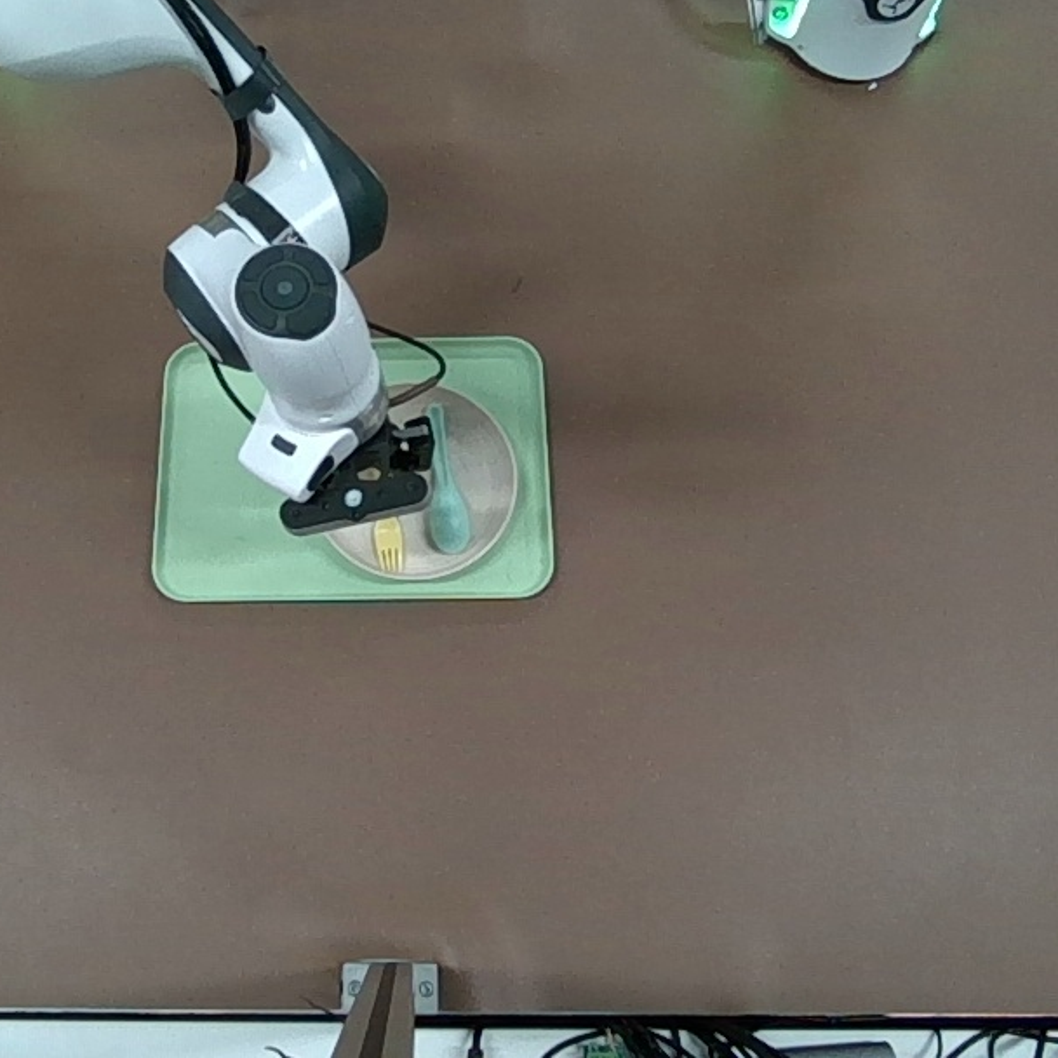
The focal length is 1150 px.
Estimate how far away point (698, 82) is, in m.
1.295
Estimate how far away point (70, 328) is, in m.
1.198
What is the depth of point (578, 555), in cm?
109.8
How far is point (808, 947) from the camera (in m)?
0.974
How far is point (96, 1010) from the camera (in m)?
0.969
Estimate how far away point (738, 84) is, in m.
1.291
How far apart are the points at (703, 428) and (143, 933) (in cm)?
70.1
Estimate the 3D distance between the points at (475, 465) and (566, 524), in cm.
10.4
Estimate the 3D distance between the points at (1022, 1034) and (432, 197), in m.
0.940
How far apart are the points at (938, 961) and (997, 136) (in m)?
0.848
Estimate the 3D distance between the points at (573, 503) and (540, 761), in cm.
24.6
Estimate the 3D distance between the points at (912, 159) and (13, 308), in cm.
98.1
